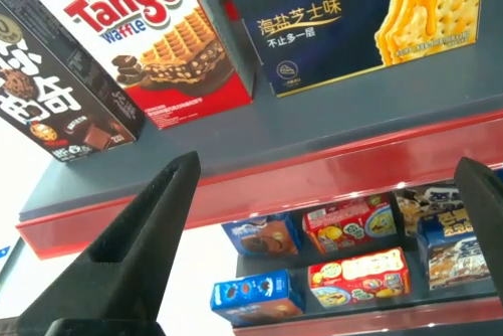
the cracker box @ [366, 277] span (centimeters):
14.5
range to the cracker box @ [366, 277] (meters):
0.480
